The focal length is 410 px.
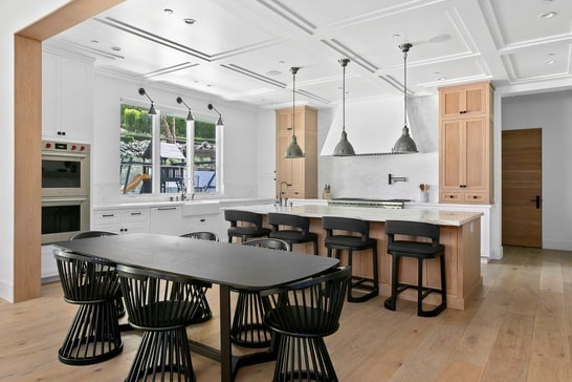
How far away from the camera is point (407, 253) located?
380cm

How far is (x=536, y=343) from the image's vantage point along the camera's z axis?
3.11m

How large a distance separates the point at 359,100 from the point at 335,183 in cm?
175

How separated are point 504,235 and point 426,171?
6.81 ft

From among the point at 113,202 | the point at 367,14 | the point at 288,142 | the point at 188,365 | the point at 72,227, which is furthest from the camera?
the point at 288,142

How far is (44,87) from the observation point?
4.60 m

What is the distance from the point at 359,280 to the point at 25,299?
3.41 m

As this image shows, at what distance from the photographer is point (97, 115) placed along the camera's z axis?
567 cm

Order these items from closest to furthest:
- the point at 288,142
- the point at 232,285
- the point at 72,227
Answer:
1. the point at 232,285
2. the point at 72,227
3. the point at 288,142

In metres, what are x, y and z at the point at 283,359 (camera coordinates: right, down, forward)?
(-0.02, 0.95, 2.32)

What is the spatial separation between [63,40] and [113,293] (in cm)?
324

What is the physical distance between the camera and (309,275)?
222cm

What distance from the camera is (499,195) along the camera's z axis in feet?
22.2

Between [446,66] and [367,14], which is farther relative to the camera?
[446,66]

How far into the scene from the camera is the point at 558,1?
3.61m

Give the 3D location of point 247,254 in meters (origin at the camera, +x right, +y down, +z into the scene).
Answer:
(-0.27, 0.43, 2.79)

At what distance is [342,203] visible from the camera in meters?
7.77

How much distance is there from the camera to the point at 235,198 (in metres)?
8.04

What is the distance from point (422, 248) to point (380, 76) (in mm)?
3129

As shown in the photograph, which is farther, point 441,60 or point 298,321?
point 441,60

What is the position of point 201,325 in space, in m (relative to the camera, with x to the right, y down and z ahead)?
(-0.70, 1.11, 3.35)

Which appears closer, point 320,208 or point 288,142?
point 320,208

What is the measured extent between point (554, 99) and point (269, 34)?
226 inches
